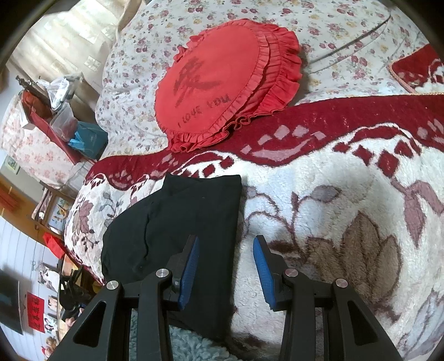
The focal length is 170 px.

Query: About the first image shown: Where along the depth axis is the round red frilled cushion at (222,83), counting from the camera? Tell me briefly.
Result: Approximately 276 millimeters.
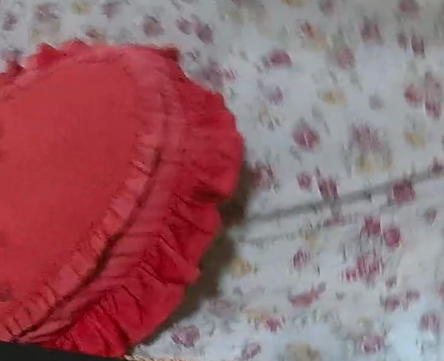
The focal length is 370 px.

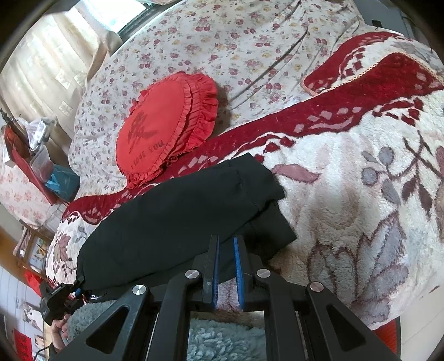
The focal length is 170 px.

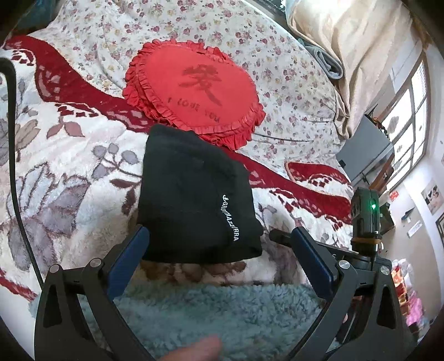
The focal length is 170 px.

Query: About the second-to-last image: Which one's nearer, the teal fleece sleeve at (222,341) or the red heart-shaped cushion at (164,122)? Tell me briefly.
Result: That would be the teal fleece sleeve.
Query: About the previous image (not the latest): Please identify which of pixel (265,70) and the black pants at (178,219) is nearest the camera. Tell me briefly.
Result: That would be the black pants at (178,219).
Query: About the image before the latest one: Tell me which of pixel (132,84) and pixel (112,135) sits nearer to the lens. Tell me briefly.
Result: pixel (132,84)
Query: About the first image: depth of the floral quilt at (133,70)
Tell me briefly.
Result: The floral quilt at (133,70) sits about 468 millimeters away.
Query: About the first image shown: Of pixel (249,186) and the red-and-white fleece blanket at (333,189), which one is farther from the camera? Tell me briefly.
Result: Pixel (249,186) sits farther back.
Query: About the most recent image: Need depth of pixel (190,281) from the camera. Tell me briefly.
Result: Pixel (190,281) sits about 180 millimeters away.
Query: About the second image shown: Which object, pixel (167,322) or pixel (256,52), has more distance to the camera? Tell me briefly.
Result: Probably pixel (256,52).
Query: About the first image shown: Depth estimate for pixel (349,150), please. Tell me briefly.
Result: Close to 144 millimeters.
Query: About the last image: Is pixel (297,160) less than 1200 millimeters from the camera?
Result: yes
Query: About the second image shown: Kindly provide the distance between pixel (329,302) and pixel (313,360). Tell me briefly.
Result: They're about 92 millimeters apart.
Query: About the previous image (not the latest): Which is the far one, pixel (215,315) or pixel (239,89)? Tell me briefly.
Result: It would be pixel (239,89).
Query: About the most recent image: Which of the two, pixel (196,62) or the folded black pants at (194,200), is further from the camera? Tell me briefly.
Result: The farther one is pixel (196,62).
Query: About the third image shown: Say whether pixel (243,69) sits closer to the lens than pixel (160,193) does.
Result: no
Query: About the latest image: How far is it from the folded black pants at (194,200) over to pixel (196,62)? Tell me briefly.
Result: I'd say 383 millimeters.
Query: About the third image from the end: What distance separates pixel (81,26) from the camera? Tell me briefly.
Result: Roughly 423 millimeters from the viewpoint.
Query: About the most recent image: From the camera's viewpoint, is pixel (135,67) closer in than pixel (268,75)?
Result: yes
